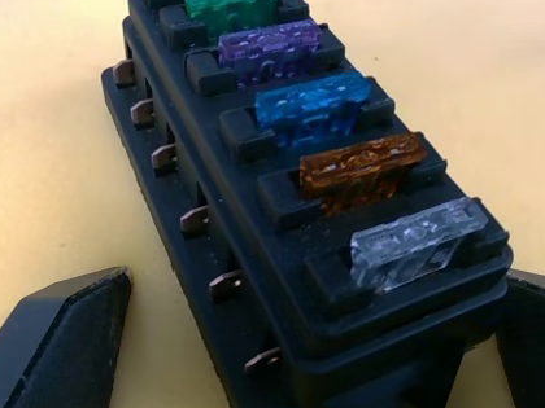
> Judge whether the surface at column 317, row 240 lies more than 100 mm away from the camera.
Nope.
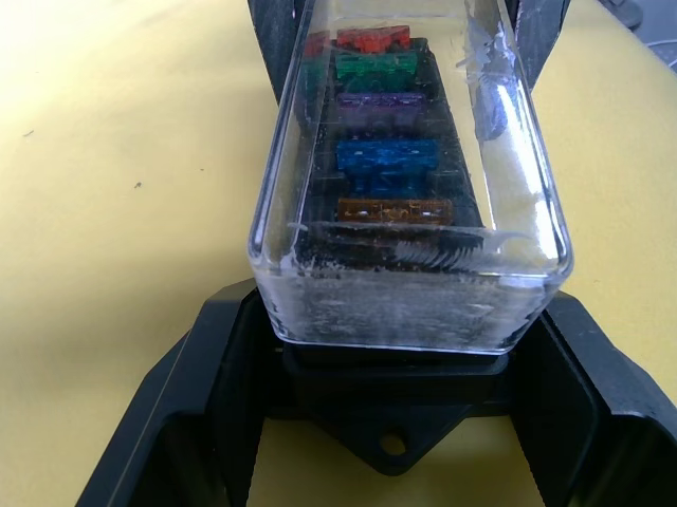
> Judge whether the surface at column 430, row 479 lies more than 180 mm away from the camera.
Nope.
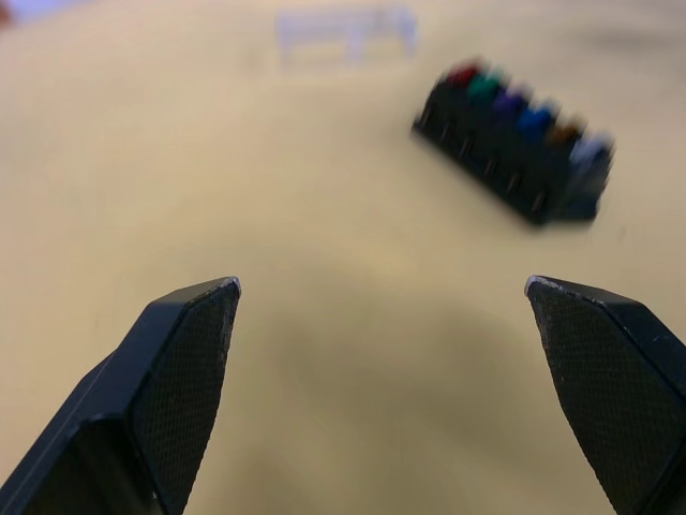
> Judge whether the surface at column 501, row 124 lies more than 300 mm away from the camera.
Nope.
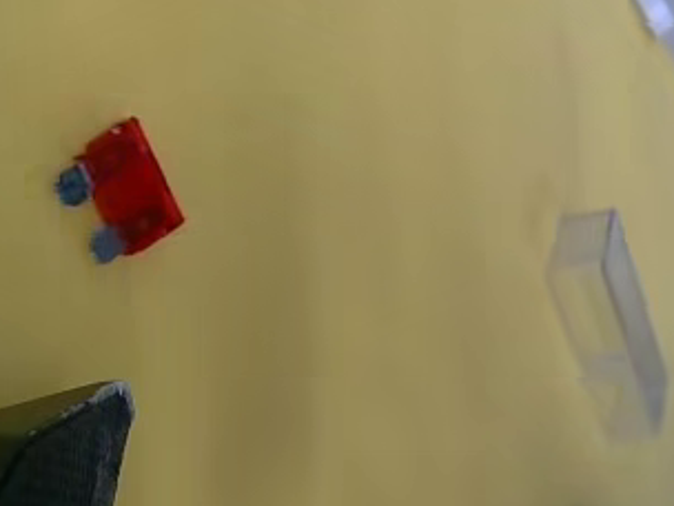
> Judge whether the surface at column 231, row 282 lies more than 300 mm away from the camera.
Nope.
